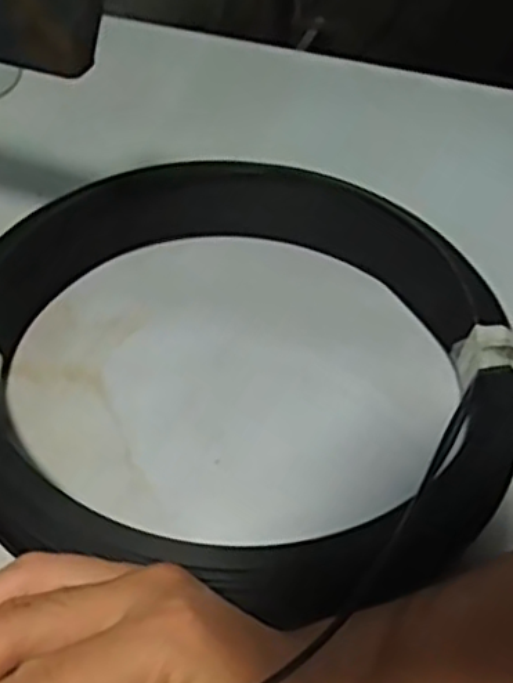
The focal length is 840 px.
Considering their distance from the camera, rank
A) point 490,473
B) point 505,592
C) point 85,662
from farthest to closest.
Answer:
point 490,473 > point 505,592 > point 85,662

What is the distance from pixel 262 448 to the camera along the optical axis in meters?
0.443

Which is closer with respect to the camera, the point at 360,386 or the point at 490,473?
the point at 490,473

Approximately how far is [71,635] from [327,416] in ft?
0.742

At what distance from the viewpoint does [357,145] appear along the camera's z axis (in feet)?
2.111

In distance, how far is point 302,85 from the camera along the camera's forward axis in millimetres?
671

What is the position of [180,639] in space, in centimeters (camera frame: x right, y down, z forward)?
(-2.4, 9.4, 26.1)

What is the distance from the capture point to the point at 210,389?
18.42 inches

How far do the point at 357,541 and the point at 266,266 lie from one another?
0.750 feet

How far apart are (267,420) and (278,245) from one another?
0.490 ft

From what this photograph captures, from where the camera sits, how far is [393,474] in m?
0.436

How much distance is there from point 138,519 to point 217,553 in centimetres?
7.3

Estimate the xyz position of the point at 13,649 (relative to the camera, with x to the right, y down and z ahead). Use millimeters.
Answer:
(-78, 99, 263)

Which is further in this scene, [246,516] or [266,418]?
[266,418]

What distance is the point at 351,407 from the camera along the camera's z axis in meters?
0.468

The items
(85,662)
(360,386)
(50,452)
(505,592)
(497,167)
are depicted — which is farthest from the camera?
(497,167)

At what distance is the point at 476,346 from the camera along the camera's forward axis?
0.446 meters

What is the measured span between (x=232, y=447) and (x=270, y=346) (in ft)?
0.258

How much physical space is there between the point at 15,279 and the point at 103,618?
23.1 centimetres

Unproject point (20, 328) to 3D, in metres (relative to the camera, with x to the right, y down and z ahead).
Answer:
(-0.130, -0.007, 0.458)

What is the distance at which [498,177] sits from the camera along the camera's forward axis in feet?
2.071

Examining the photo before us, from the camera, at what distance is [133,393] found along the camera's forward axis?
46.4 cm
